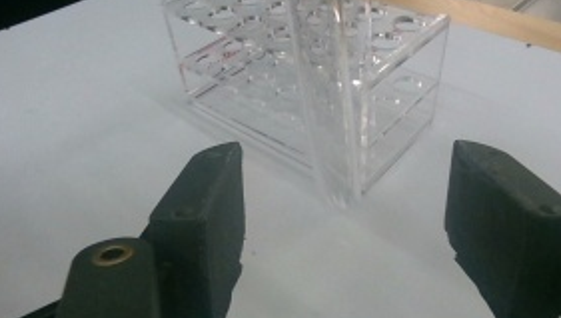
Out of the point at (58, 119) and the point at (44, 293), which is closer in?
point at (44, 293)
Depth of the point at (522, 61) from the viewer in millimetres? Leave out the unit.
326
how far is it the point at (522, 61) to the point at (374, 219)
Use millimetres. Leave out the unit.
201
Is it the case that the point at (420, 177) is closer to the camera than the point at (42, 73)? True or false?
true
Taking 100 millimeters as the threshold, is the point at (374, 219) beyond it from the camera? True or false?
true
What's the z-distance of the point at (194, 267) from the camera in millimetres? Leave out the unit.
77
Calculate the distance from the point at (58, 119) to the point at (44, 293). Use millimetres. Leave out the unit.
149
